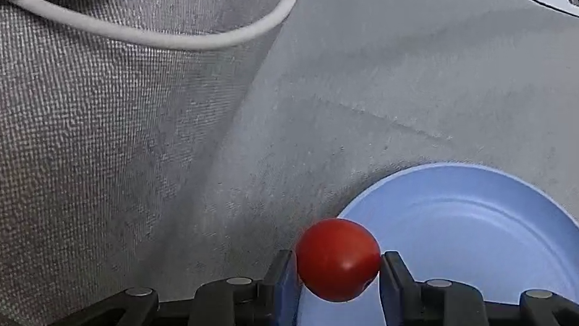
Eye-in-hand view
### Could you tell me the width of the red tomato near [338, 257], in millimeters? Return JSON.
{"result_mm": 27}

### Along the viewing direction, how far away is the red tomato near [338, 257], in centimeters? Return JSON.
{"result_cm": 13.9}

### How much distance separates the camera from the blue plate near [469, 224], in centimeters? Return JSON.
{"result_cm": 25.9}

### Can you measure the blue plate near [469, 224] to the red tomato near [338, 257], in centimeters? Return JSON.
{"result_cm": 14.2}

